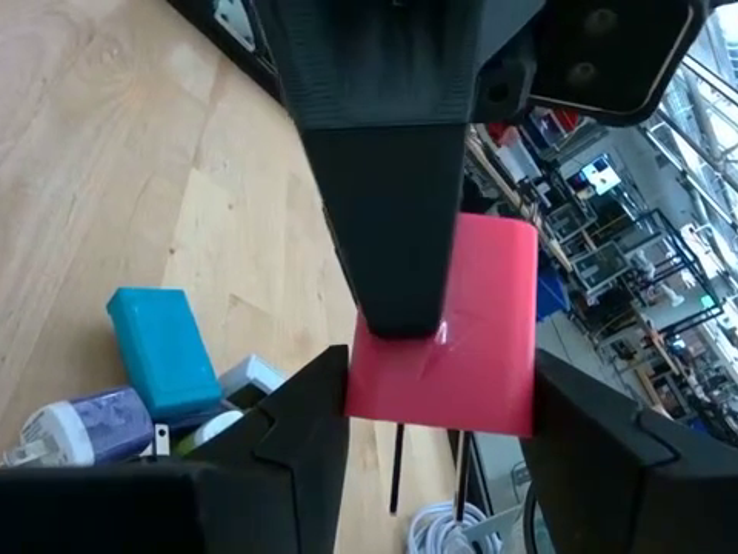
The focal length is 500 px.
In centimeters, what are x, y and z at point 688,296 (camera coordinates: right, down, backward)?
(306.4, 18.5, -466.4)

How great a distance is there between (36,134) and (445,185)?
287 mm

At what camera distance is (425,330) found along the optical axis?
0.08 m

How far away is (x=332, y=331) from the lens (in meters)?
0.40

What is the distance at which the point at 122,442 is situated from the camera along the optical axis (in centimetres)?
19.1

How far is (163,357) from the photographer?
225 mm

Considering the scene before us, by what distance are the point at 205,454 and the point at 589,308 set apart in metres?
5.44

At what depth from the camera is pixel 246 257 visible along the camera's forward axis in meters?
0.36

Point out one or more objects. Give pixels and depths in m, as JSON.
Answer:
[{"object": "teal block", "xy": [165, 354], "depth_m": 0.226}, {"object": "white-and-purple plug", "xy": [88, 423], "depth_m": 0.185}]

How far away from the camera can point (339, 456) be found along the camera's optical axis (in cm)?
8.7

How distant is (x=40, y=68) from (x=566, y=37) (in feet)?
1.00

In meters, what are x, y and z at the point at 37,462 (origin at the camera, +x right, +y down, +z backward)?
(-0.119, 0.067, -0.179)

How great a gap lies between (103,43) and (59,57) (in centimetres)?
5.1

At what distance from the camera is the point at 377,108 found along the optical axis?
6.6 cm

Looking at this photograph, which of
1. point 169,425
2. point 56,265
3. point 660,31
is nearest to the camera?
point 660,31

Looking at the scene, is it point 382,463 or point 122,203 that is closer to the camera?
point 122,203

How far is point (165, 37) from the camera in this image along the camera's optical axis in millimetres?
439

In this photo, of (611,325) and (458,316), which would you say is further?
(611,325)
